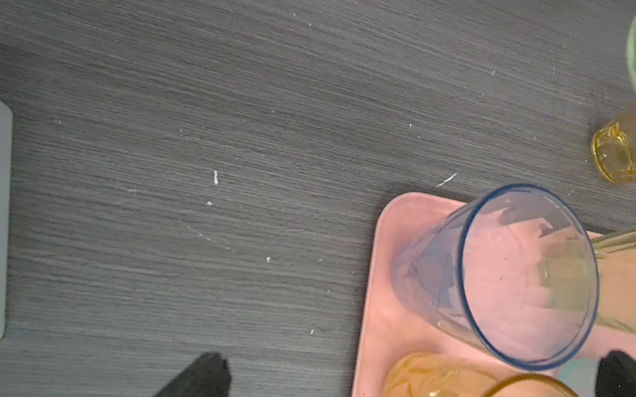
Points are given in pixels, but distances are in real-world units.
As the crow flies, point <292, 309> to point <525, 361> is 17.0 centimeters.
Relative to the camera, point <147, 183> sits at a depth of 30.1 centimeters.
Point <292, 309> is at a depth of 29.9 centimeters.
